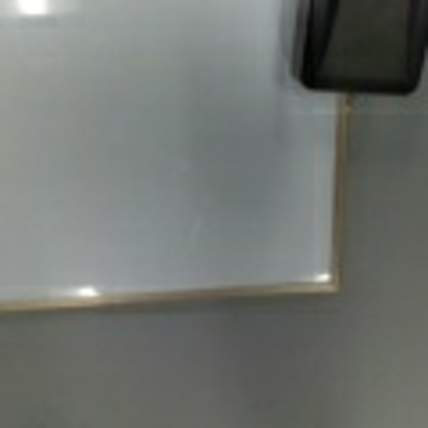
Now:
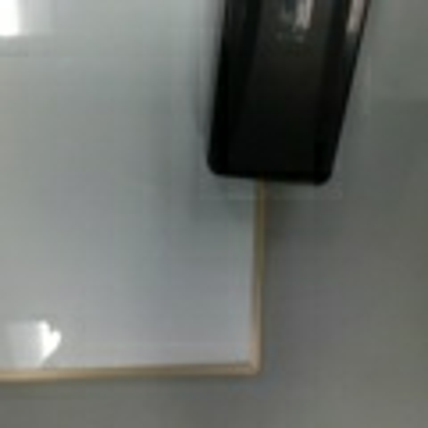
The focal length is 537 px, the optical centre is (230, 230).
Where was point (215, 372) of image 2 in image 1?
[295, 293]
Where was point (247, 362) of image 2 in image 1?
[325, 282]
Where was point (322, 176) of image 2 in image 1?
[409, 87]
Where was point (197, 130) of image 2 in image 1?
[280, 55]
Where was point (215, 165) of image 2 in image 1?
[308, 80]
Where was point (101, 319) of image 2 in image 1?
[190, 244]
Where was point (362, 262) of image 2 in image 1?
out of view
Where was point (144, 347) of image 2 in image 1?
[229, 270]
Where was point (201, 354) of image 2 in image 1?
[282, 276]
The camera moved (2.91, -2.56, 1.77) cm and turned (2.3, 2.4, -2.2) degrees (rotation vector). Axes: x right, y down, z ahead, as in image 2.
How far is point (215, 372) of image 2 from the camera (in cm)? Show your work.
In image 1: (295, 293)
Lens distortion: small
Corrected for the turn = (295, 293) rotated by (-2.3, -2.4, 2.2) degrees = (270, 317)
Disparity in x = 270 - 215 = 55 px
Pixels from centre = 270 - 230 = 40 px
Depth = (focal length × move right - pixels from centre × move ahead) / disparity = (537 × 2.91 - 40 × 1.77) / 55 = (1562.67 - 70.8) / 55 = 1491.87 / 55 = 27.1 cm
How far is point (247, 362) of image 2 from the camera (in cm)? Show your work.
In image 1: (325, 282)
Lens distortion: small
Corrected for the turn = (325, 282) rotated by (-2.3, -2.4, 2.2) degrees = (300, 307)
Disparity in y = 307 - 362 = -55 px
Pixels from centre = 307 - 230 = 77 px
Depth = (focal length × move down - pixels from centre × move ahead) / disparity = (537 × (-2.56) - 77 × 1.77) / (-55) = (-1374.72 - 136.29) / (-55) = -1511.01 / (-55) = 27.5 cm
